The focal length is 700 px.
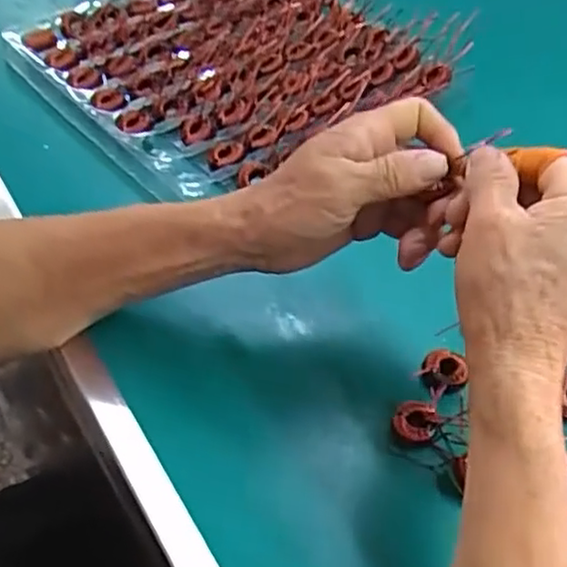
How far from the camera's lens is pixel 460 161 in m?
0.35

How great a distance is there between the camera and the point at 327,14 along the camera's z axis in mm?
627

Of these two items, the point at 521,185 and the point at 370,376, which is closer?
the point at 521,185

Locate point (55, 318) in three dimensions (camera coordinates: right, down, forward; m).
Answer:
(-0.124, 0.019, 0.382)

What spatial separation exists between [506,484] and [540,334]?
6.4 centimetres

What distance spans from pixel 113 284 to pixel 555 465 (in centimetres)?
24.0

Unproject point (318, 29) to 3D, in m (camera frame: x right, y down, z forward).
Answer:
(0.031, -0.218, 0.602)

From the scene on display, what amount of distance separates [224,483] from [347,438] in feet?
0.24

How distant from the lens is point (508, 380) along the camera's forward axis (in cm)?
28.5

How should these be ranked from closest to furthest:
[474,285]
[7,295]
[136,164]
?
[474,285] < [7,295] < [136,164]

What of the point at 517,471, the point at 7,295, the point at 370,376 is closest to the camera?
the point at 517,471

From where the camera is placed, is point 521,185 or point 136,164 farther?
point 136,164

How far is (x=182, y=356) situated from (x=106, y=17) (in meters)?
0.33

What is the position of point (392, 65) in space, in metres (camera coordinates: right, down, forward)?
(0.091, -0.182, 0.583)

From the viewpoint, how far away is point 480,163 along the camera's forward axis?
1.102 feet

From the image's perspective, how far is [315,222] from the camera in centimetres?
34.5

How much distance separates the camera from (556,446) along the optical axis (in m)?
0.28

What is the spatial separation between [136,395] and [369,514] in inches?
5.87

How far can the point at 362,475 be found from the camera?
0.39m

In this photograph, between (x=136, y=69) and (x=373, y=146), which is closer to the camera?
(x=373, y=146)

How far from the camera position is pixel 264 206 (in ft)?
1.16

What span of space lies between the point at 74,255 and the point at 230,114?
202 millimetres

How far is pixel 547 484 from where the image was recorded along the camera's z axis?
26.8cm
